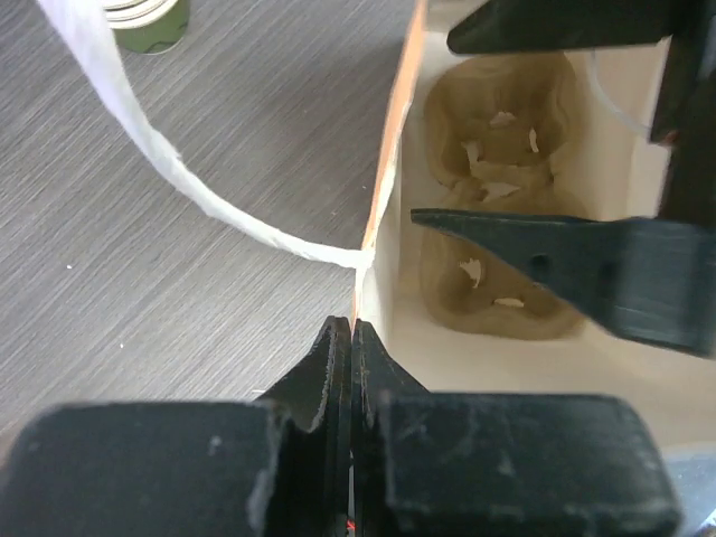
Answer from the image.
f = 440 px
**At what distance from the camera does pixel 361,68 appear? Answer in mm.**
That's 359 mm.

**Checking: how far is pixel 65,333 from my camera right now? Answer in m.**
I'd say 0.340 m.

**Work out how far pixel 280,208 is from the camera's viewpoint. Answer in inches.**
About 14.3 in from the camera.

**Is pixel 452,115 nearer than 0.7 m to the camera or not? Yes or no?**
yes

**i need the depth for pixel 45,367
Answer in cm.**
I'd estimate 34.1 cm.

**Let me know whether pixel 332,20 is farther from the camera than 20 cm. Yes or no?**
yes

